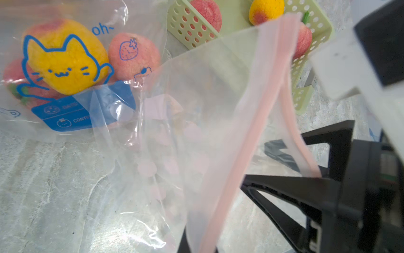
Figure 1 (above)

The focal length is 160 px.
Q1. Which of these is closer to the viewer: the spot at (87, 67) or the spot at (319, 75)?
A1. The spot at (319, 75) is closest.

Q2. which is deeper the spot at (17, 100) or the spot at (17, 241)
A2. the spot at (17, 241)

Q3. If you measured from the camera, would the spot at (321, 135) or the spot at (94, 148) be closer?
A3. Going with the spot at (321, 135).

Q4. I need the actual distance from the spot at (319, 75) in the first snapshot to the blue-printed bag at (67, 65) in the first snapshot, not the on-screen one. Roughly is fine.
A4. Looks like 19 cm.

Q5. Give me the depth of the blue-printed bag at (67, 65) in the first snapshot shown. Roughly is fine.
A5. I'd say 14 cm.

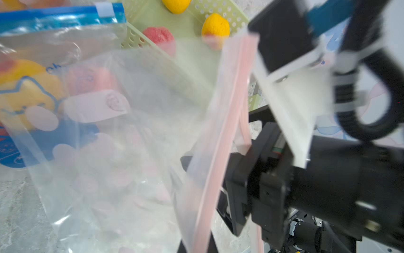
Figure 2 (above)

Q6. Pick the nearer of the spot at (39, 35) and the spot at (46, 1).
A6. The spot at (39, 35) is nearer the lens.

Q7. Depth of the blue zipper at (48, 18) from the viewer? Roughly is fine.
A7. I'd say 13 cm.

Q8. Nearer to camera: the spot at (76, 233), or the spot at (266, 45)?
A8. The closer one is the spot at (266, 45).

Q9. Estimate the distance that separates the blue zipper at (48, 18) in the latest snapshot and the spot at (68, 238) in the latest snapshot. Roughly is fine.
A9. My estimate is 25 cm.

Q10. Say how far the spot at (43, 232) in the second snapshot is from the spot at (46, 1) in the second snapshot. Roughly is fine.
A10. My estimate is 28 cm.

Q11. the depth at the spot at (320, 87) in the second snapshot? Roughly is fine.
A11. The spot at (320, 87) in the second snapshot sits about 9 cm away.

